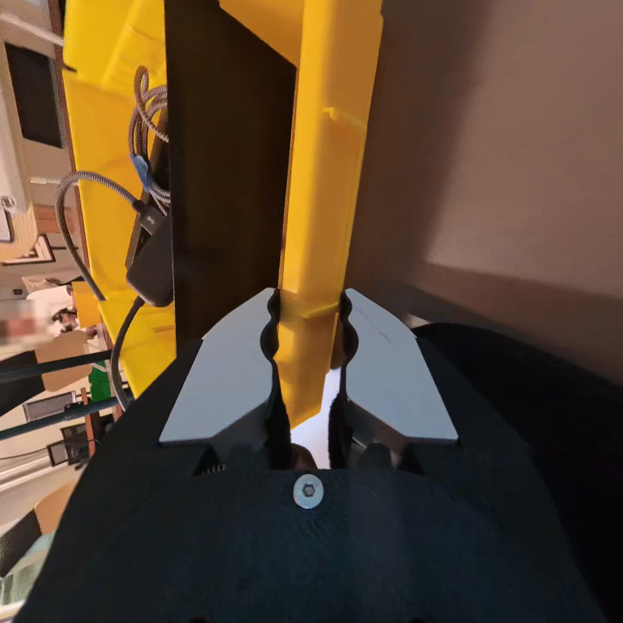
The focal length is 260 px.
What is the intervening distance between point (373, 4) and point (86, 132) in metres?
0.286

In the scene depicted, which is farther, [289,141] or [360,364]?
[289,141]

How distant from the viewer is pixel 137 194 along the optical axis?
0.284 metres

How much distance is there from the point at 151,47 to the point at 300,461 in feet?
1.034

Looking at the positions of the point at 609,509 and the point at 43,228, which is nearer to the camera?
the point at 609,509

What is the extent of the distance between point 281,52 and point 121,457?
0.621ft

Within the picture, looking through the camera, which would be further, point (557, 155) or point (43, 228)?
point (43, 228)

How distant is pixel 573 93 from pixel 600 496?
0.390 ft

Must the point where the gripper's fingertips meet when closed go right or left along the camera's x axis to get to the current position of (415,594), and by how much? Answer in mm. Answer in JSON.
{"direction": "right", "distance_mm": 16}

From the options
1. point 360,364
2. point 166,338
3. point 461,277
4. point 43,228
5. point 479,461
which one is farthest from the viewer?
point 43,228

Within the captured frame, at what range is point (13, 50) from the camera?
138.9cm

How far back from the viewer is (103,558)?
0.136 feet

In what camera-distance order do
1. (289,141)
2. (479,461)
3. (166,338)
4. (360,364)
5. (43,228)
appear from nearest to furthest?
(479,461) < (360,364) < (289,141) < (166,338) < (43,228)

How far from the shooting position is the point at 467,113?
10.0 centimetres

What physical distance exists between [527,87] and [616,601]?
0.510ft

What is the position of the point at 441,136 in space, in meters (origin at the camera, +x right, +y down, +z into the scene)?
(0.054, -0.072, 0.108)

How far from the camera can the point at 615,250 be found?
0.253 feet

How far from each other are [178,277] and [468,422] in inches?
5.54

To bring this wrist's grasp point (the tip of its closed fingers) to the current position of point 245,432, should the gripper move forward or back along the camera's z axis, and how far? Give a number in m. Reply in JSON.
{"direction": "back", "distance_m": 0.077}

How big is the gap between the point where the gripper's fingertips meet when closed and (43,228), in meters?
2.705

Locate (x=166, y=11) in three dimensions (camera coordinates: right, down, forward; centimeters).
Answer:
(-6.5, -13.5, 11.8)

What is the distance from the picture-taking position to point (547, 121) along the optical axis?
0.084m

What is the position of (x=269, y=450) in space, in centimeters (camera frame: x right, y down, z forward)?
(-2.1, 6.8, 12.9)

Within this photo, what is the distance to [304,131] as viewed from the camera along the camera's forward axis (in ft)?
0.329

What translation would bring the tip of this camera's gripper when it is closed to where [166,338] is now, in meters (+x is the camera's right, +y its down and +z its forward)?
(-0.132, 0.035, 0.096)

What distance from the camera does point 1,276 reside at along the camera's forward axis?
7.327 ft

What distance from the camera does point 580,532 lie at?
7.7cm
